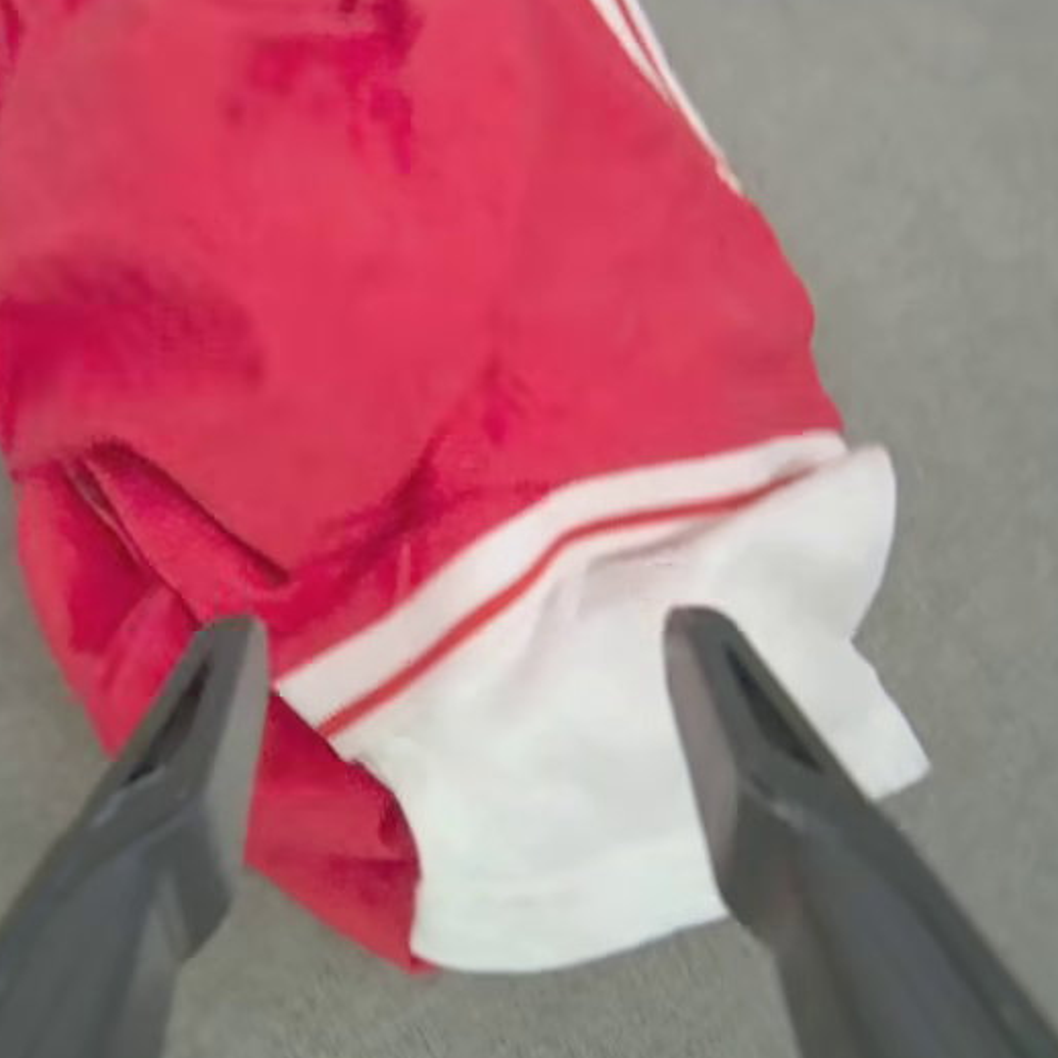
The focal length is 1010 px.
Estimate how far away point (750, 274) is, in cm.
24.3
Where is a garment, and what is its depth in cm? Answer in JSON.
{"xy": [399, 380], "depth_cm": 20.7}
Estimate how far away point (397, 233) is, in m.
0.204
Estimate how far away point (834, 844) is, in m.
0.073
